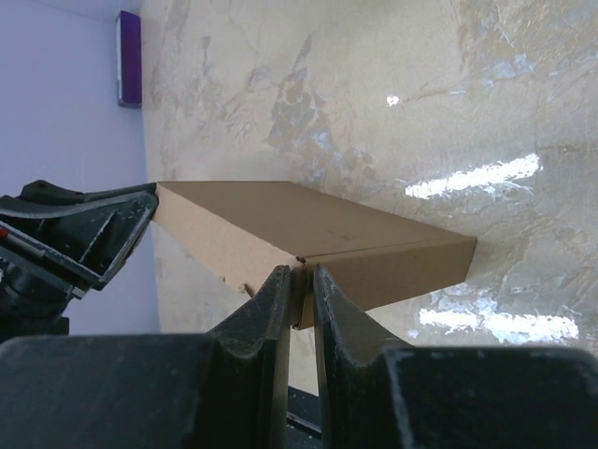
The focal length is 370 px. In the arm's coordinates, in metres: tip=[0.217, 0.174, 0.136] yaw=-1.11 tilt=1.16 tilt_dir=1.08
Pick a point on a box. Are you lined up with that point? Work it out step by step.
Box: pixel (241, 228)
Spot straight below the gripper: (371, 266)
Offset right in the picture ≈ -0.051 m
Offset up in the picture ≈ 0.017 m
Picture right, in the arm's axes = (cos(yaw), sin(yaw)) = (cos(-1.11), sin(-1.11)) = (0.445, -0.896)
Picture up, in the arm's axes = (-sin(yaw), cos(yaw)) = (0.896, 0.445)
Move = offset right × picture right + offset up × picture up = -0.051 × (0.445, -0.896) + 0.017 × (0.896, 0.445) = (-0.007, 0.053) m
Target = tip + move = (0.217, 0.174) + (-0.007, 0.053) = (0.210, 0.227) m
Distance to move = √((-0.007)² + 0.053²) = 0.053 m
Lined up (within 0.02 m)? 0.053 ≥ 0.02, so no
